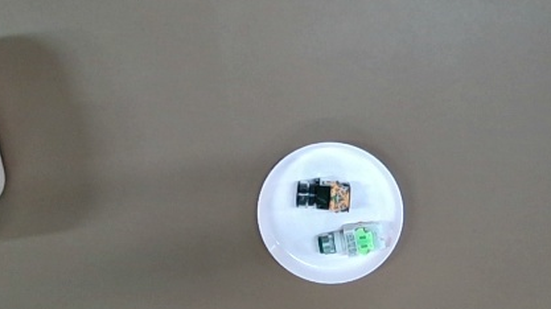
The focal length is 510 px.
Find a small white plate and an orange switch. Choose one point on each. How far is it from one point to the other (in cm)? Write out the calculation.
Small white plate: pixel (286, 230), depth ≈ 66.3 cm
Orange switch: pixel (327, 194), depth ≈ 64.4 cm
Gap across the image ≈ 7.1 cm
Depth gap = 66.3 - 64.4 = 1.9 cm
Total distance = √(gap across the image² + depth gap²) = √(7.1² + 1.9²) = 7.3 cm
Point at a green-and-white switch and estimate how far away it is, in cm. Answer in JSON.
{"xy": [353, 239], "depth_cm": 64.6}
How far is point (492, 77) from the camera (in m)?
0.630
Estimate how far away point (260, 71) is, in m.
0.637
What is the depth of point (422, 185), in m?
0.656
